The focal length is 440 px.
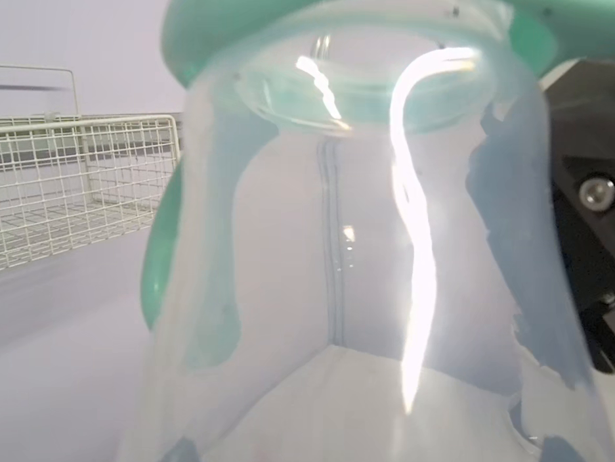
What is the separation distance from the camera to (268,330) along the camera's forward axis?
102 mm

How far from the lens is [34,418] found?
0.509 m

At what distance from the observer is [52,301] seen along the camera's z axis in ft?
1.677

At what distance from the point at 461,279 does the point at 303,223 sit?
1.62 inches

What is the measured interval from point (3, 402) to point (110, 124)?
0.895 ft

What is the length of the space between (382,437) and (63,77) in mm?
510

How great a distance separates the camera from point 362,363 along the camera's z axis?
8.0cm

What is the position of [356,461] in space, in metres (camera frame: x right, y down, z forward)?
(0.007, 0.031, 0.064)

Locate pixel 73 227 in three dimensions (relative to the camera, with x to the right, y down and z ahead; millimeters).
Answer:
(-230, -5, 491)

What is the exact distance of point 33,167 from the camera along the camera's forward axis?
0.464m

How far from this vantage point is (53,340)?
517 millimetres

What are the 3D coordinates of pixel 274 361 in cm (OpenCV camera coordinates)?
(-0.6, 2.4, 9.2)

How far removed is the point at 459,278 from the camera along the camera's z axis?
0.087 meters

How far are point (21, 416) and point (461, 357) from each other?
0.537 m

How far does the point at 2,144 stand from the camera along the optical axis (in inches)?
17.25

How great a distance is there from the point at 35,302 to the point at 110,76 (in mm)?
232

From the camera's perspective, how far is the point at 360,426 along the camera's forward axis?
0.069m
